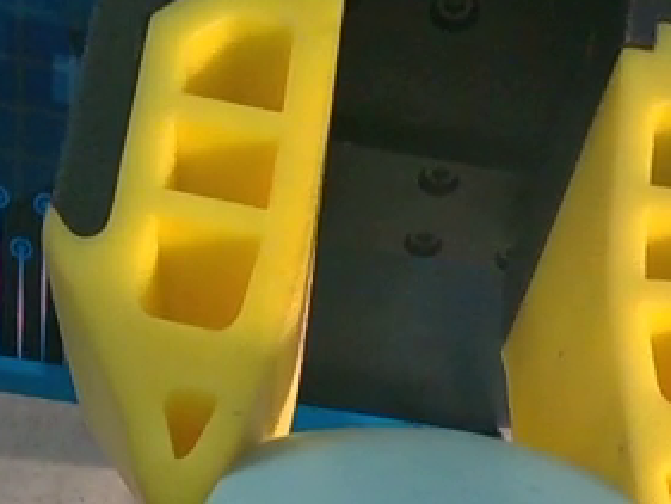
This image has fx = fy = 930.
The distance from the camera to the spot at (44, 483) is sixty-two centimetres.
In camera coordinates, the spot at (242, 306) has a depth of nine centimetres.
In the comparison between the spot at (426, 25) and the spot at (297, 304), the closer to the camera is the spot at (297, 304).
The spot at (294, 333) sits nine centimetres from the camera.
The range from the camera to the spot at (598, 493) is eight centimetres.
The photo places the spot at (435, 80) at a depth of fourteen centimetres.
The direct distance between the spot at (44, 483) and the spot at (294, 333) works out to fifty-eight centimetres.
